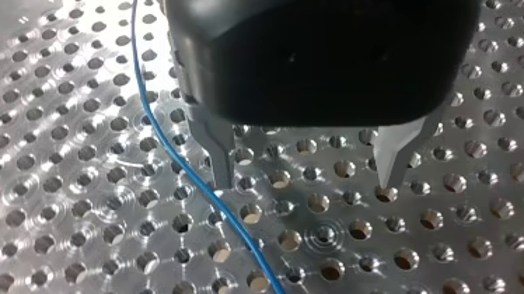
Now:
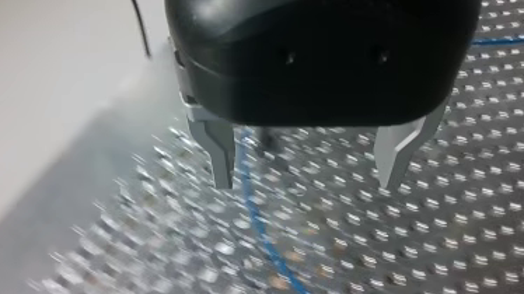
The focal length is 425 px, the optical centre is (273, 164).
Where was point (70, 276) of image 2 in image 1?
out of view
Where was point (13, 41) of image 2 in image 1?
out of view
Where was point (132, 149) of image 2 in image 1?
[19, 10]
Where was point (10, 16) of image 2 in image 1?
out of view
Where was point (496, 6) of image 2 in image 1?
out of view
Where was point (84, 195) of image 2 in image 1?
out of view
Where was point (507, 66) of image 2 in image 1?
out of view
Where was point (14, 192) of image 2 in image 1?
out of view
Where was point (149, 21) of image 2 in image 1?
out of view
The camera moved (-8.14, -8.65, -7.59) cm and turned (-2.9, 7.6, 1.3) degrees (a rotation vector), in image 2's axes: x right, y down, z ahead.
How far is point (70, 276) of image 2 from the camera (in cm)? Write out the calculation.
Same point in image 1: out of view, so can't triangulate
Estimated depth ≈ 25.5 cm
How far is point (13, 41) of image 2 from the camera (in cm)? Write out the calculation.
Same point in image 1: out of view, so can't triangulate
Estimated depth ≈ 34.2 cm
